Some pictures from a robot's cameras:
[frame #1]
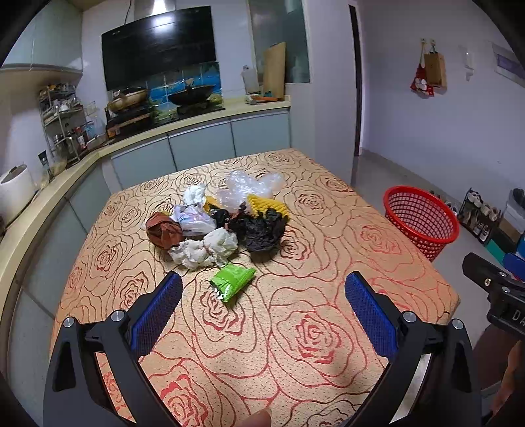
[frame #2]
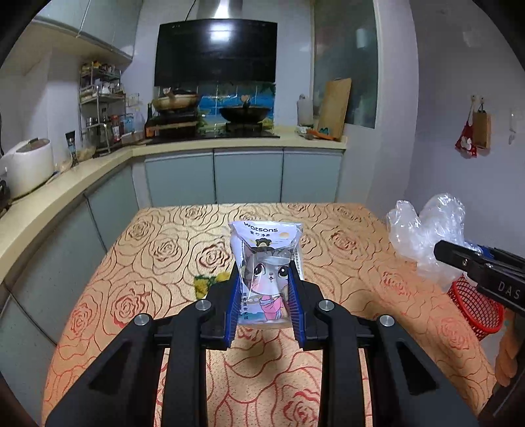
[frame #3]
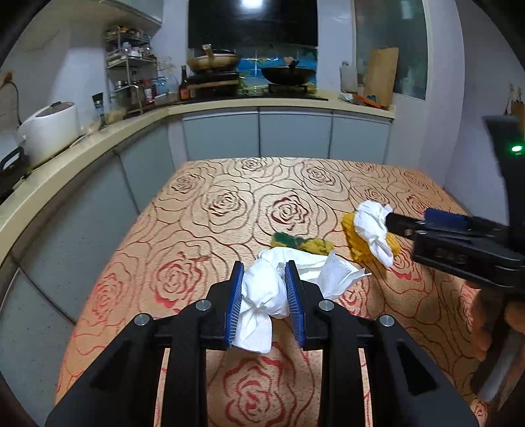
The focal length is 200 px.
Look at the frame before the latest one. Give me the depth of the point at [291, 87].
1.315 m
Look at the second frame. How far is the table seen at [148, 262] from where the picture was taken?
0.315 m
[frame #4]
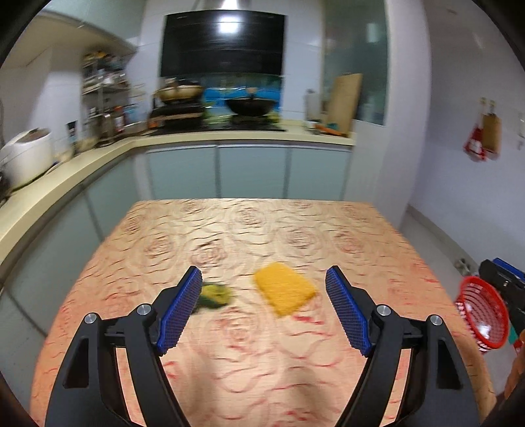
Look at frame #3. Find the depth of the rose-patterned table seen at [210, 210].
0.292 m
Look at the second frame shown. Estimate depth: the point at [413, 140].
0.833 m
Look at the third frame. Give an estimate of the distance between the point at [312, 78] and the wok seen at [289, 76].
0.465 m
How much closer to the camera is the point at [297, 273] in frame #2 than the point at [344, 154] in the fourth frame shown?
0.939 m
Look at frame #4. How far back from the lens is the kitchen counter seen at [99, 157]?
0.516 m
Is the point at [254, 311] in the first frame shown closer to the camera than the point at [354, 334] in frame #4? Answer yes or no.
No
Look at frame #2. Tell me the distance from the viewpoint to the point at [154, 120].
0.900 m
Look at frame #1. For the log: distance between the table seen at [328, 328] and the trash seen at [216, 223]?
0.216 m
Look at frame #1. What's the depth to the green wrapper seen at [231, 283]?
0.230 m
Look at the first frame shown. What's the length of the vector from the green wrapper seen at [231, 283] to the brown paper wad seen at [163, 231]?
0.113 m
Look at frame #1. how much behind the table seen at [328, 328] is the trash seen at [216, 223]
0.114 m
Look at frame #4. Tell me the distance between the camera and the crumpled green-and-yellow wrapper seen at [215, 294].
0.226 m
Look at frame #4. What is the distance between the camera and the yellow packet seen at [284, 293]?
0.242 m
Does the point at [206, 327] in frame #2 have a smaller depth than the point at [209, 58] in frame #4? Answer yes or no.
Yes
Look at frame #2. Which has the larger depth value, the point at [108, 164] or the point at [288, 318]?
The point at [108, 164]
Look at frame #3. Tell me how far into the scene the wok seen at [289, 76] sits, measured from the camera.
0.856 m
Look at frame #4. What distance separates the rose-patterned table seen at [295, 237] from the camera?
0.376 m
